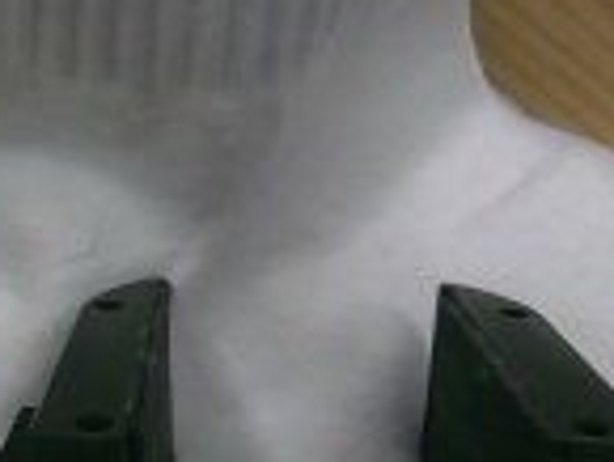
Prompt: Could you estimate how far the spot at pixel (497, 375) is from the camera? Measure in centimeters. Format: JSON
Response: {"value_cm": 8.0}

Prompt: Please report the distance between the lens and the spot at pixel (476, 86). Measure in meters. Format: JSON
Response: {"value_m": 0.129}

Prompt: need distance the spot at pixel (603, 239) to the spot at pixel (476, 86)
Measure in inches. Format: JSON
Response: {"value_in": 1.0}

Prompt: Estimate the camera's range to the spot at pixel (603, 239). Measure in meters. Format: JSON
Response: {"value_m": 0.120}

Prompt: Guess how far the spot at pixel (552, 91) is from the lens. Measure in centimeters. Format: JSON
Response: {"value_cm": 14.8}

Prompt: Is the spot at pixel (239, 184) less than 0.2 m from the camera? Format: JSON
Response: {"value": true}

